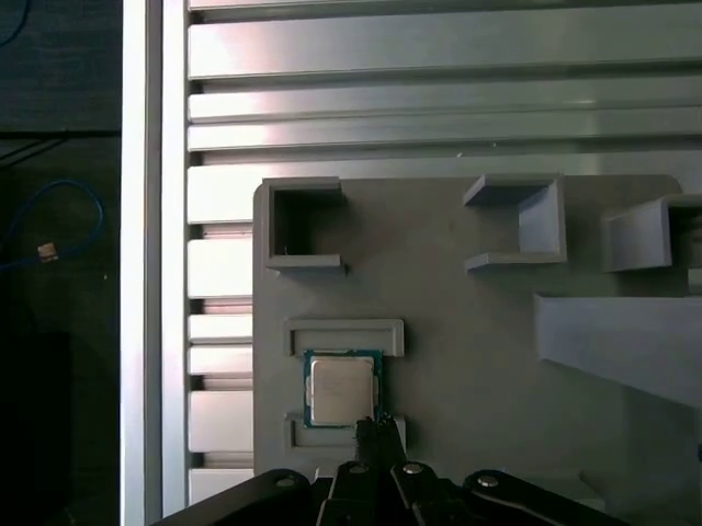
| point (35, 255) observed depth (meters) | 1.121 |
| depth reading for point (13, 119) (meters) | 1.151 |
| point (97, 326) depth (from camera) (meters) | 1.100 |
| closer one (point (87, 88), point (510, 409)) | point (510, 409) |
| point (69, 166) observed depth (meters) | 1.135 |
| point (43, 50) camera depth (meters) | 1.162 |
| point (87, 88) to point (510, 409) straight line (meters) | 1.338 |
